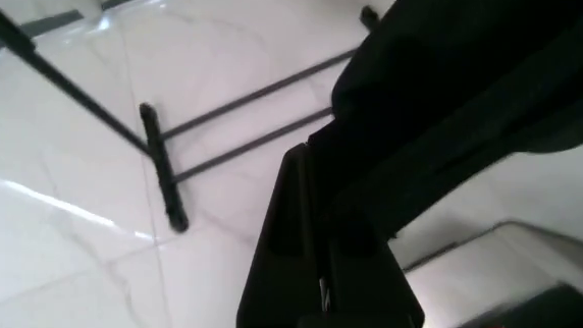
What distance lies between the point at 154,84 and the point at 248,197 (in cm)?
49.7

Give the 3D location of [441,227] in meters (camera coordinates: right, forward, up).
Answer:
(0.339, 0.756, -0.144)

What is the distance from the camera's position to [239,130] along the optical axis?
91.3 centimetres

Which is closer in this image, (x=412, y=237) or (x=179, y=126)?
(x=412, y=237)

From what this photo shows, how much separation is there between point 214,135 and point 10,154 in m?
0.650

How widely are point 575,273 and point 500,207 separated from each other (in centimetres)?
31.1

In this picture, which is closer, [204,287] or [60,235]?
[204,287]

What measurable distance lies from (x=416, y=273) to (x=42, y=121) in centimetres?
114.1

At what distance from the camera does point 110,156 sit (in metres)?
0.929

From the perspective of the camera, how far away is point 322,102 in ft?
3.017

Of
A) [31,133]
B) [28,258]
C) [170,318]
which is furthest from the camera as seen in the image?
[31,133]

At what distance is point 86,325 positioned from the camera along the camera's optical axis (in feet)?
2.467

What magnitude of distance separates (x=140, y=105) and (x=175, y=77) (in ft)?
0.469

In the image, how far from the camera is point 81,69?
3.527ft

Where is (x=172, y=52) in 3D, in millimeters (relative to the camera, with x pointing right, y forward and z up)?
(-388, 1057, 365)

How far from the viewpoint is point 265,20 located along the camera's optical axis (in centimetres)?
106.4

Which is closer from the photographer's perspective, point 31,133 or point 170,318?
point 170,318

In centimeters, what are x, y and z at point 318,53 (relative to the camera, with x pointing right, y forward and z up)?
(8.0, 98.8, 33.2)

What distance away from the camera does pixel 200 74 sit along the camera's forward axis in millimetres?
1006

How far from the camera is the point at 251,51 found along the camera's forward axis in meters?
1.019

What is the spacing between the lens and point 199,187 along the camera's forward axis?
0.860m

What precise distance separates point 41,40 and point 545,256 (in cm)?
153.7

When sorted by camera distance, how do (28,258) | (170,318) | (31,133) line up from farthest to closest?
(31,133) > (28,258) > (170,318)
